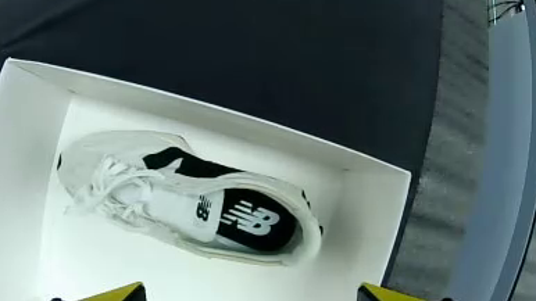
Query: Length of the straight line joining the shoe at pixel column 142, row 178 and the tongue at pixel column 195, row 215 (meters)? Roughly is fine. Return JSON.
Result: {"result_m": 0.06}
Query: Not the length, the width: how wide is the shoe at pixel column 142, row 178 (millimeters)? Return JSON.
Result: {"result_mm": 82}
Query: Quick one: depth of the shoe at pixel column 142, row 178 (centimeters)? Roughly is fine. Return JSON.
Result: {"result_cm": 26}
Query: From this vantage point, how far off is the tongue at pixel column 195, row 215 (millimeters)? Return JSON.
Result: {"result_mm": 258}
